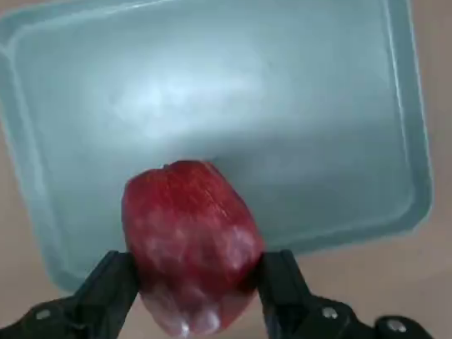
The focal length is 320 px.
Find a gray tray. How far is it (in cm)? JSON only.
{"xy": [227, 80], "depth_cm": 27.8}
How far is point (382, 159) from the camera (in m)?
0.289
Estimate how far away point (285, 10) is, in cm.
27.2
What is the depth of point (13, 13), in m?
0.266
